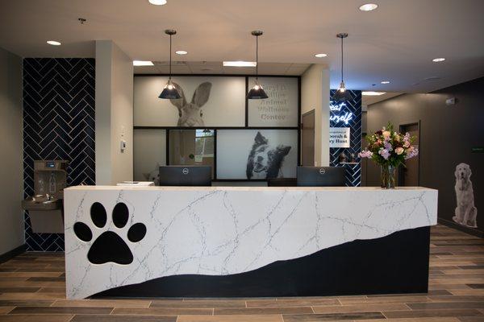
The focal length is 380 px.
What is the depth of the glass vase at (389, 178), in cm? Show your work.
Endpoints: (388, 165), (388, 188)
Real size ≈ 23.4 cm
Size in the image = 188 − 165 = 23 px
Depth = focal length × real size / size in the image = 380 × 23.4 / 23 = 386.6 cm
